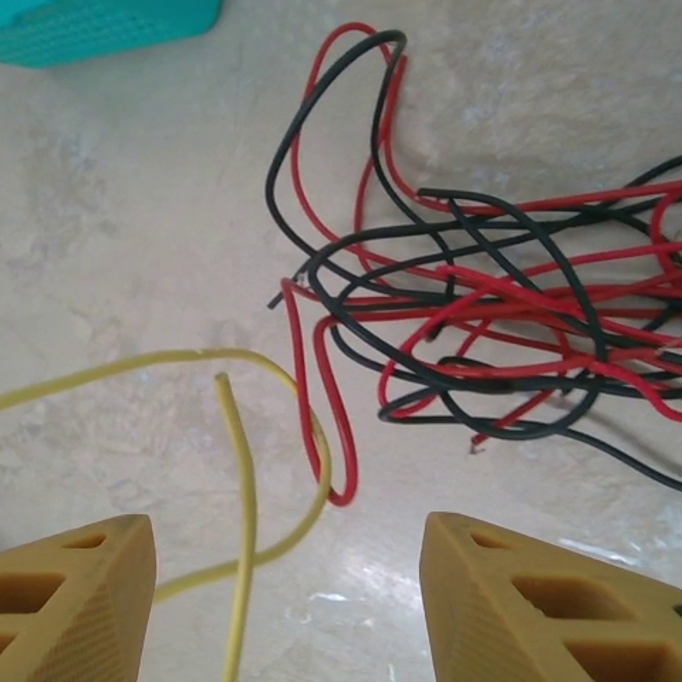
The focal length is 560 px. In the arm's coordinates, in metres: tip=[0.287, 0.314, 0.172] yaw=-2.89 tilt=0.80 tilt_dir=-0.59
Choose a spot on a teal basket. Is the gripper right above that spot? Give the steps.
Teal basket: pixel (37, 34)
Going straight down, the gripper lands at: (514, 455)
Gap right in the image ≈ -0.233 m
Gap up in the image ≈ 0.227 m
Image right, in the arm's axes = (cos(yaw), sin(yaw)) = (cos(-2.89), sin(-2.89)) = (-0.969, -0.249)
Image up, in the arm's axes = (-sin(yaw), cos(yaw)) = (0.249, -0.969)
Move = gap right · image right + gap up · image up = -0.233 · (-0.969, -0.249) + 0.227 · (0.249, -0.969) = (0.282, -0.162) m
New position = tip + move = (0.287, 0.314) + (0.282, -0.162) = (0.569, 0.152) m
Distance to move = √(0.282² + (-0.162)²) = 0.325 m
Lined up (within 0.02 m)? 0.325 ≥ 0.02, so no
